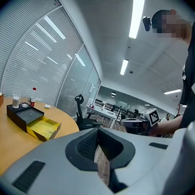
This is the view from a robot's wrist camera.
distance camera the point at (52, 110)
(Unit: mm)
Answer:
619
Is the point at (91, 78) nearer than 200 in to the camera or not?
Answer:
yes
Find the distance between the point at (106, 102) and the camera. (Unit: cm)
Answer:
223.6
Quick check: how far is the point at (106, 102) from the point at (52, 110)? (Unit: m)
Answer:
1.880
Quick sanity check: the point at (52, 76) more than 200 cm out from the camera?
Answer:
no
